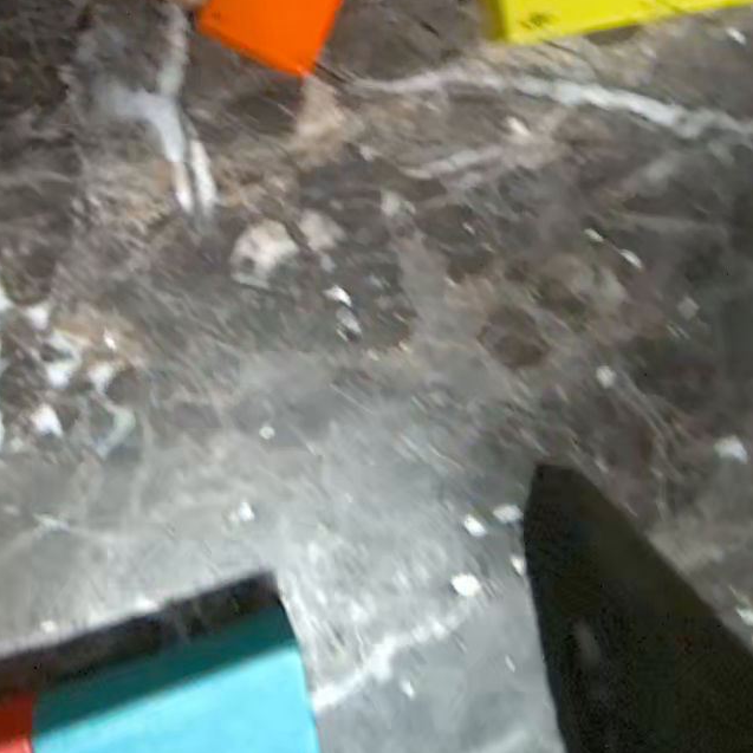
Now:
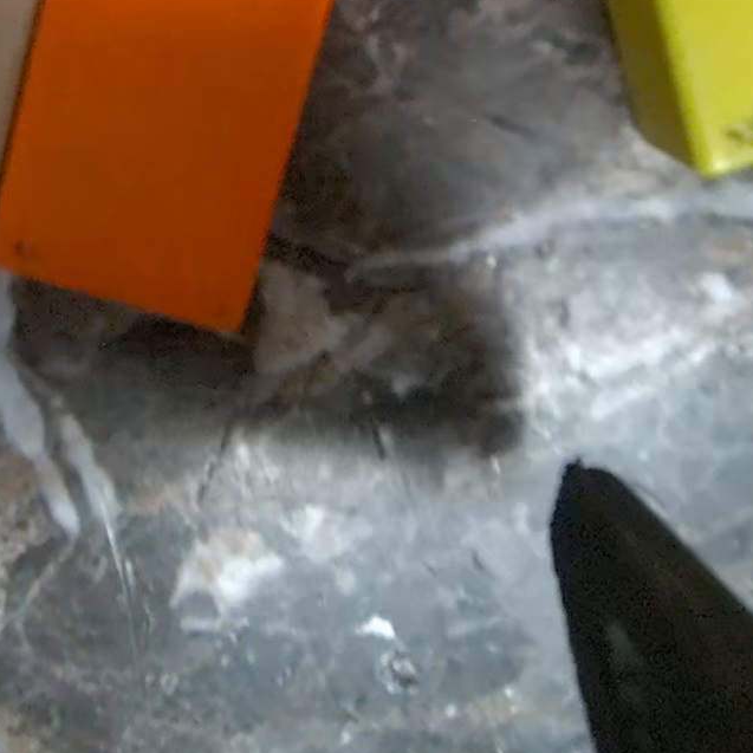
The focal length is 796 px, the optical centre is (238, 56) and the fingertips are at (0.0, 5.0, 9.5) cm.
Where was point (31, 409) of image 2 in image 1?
[178, 133]
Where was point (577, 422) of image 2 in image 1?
[450, 188]
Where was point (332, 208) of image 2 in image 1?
[343, 53]
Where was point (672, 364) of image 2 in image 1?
[496, 164]
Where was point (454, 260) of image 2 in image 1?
[397, 90]
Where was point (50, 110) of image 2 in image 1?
out of view
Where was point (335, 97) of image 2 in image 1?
out of view
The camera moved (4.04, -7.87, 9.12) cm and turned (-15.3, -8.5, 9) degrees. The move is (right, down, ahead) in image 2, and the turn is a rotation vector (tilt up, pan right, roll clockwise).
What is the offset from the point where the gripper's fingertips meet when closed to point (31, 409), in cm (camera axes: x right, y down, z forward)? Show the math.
Match in image 1: (178, 133)
Lens distortion: small
With the camera's turn undone = (178, 133) rotated by (15.3, 8.5, -9) degrees = (293, -81)
Shift in y = -81 − 409 = -490 px
Pixels from centre = -81 − 56 = -137 px
Depth = (focal length × move down − pixels from centre × move ahead) / shift = (796 × (-7.87) − (-137) × 9.12) / (-490) = (-6264.52 − (-1249.44)) / (-490) = -5015.08 / (-490) = 10.2 cm
Right of the camera ≈ -2.7 cm
Down from the camera ≈ 4.2 cm
From the fingertips = (right, down, depth) − fingertips = (-2.7, 4.2, 10.2) − (0.0, 5.0, 9.5) = (-2.7, -0.8, 0.7) cm
Would the fingertips close on that exact spot? maybe
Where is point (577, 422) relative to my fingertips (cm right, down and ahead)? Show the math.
Match in image 1: (450, 188)
Lens distortion: small
With the camera's turn undone = (450, 188) rotated by (15.3, 8.5, -9) degrees = (584, -71)
Shift in y = -71 − 422 = -493 px
Pixels from centre = -71 − 56 = -127 px
Depth = (focal length × move down − pixels from centre × move ahead) / shift = (796 × (-7.87) − (-127) × 9.12) / (-493) = (-6264.52 − (-1158.24)) / (-493) = -5106.28 / (-493) = 10.4 cm
Right of the camera ≈ 4.4 cm
Down from the camera ≈ 4.4 cm
From the fingertips = (right, down, depth) − fingertips = (4.4, 4.4, 10.4) − (0.0, 5.0, 9.5) = (4.4, -0.6, 0.9) cm
Would the fingertips close on that exact spot? maybe
